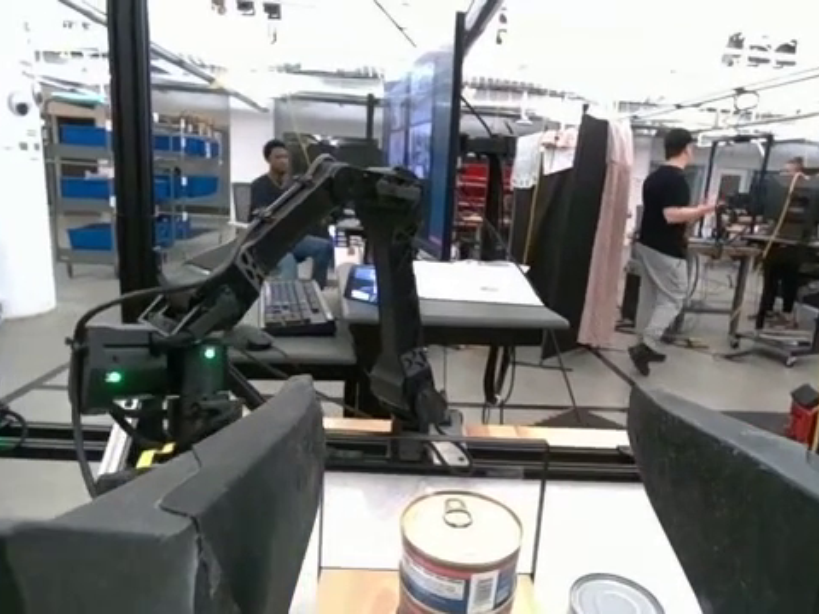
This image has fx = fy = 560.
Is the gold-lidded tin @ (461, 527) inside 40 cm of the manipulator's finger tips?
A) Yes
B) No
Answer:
A
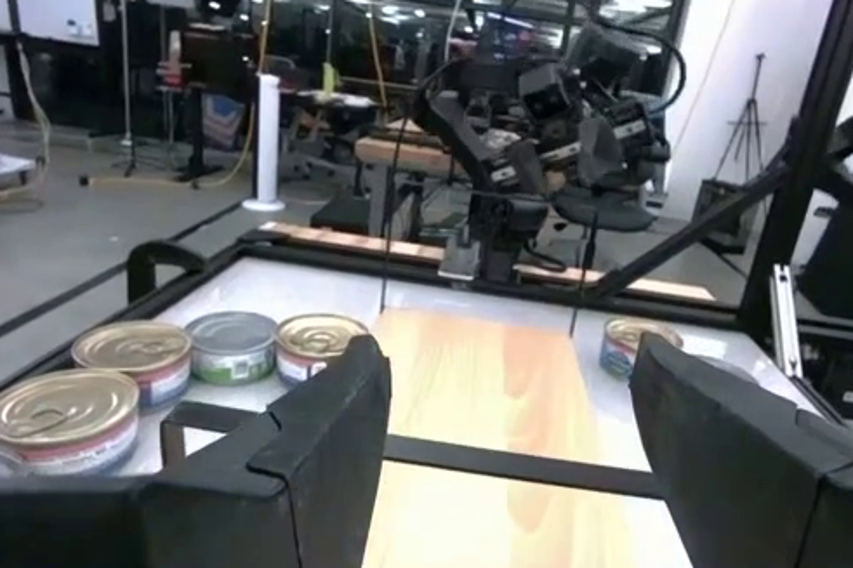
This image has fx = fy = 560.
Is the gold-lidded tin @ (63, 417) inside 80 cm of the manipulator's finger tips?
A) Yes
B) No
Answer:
A
